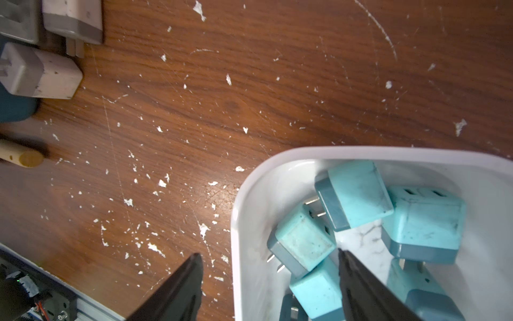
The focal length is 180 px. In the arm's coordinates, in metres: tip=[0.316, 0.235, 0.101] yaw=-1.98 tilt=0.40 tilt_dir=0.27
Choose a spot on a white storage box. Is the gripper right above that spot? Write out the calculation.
White storage box: pixel (447, 175)
Spot straight below the gripper: (282, 204)
Offset right in the image ~ 0.124 m
Offset up in the image ~ 0.035 m
Image right, in the arm's axes = (cos(yaw), sin(yaw)) = (cos(-1.98), sin(-1.98)) = (-0.398, -0.917)
Image up, in the arm's axes = (-sin(yaw), cos(yaw)) = (0.917, -0.398)
Move = offset right * image right + offset up * image up = 0.124 * (-0.398, -0.917) + 0.035 * (0.917, -0.398) = (-0.017, -0.128) m
New position = tip + move = (0.316, 0.235) + (-0.017, -0.128) = (0.299, 0.107) m
Distance to move = sqrt((-0.017)**2 + (-0.128)**2) = 0.129 m
Lined up (within 0.02 m)? 0.129 >= 0.02, so no
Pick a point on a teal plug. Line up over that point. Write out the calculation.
Teal plug: pixel (423, 230)
Spot straight below the gripper: (282, 204)
Offset right in the image ~ 0.100 m
Offset up in the image ~ 0.003 m
Image right, in the arm's axes = (cos(yaw), sin(yaw)) = (cos(-1.98), sin(-1.98)) = (-0.398, -0.917)
Image up, in the arm's axes = (-sin(yaw), cos(yaw)) = (0.917, -0.398)
Move = offset right * image right + offset up * image up = 0.100 * (-0.398, -0.917) + 0.003 * (0.917, -0.398) = (-0.037, -0.093) m
New position = tip + move = (0.316, 0.235) + (-0.037, -0.093) = (0.279, 0.142) m
Distance to move = sqrt((-0.037)**2 + (-0.093)**2) = 0.100 m
Already lined up (within 0.02 m)? 0.100 >= 0.02, so no
